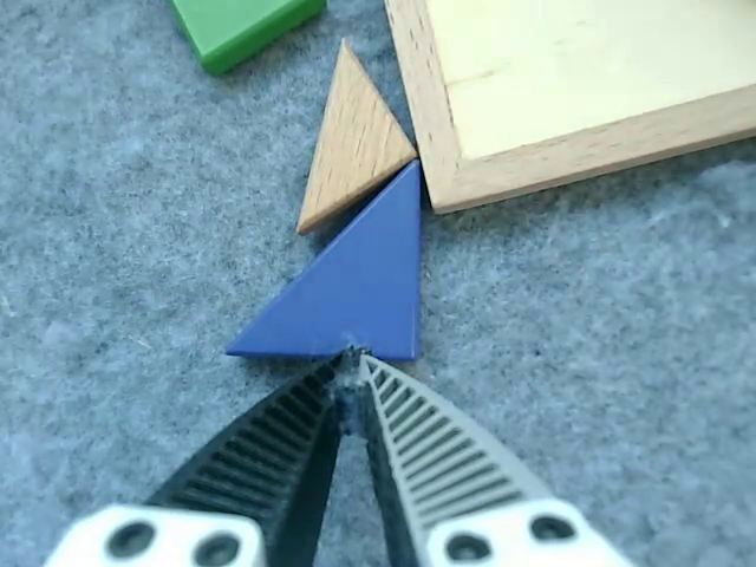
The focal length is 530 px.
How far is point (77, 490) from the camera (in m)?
0.14
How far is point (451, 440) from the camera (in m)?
0.09
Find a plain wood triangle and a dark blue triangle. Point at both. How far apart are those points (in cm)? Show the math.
Plain wood triangle: pixel (356, 141), depth ≈ 12.5 cm
Dark blue triangle: pixel (356, 291), depth ≈ 12.2 cm
Gap across the image ≈ 3.5 cm
Depth gap = 12.5 − 12.2 = 0.3 cm
Distance = √(gap across the image² + depth gap²) = √(3.5² + 0.3²) = 3.5 cm
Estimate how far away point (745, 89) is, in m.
0.11
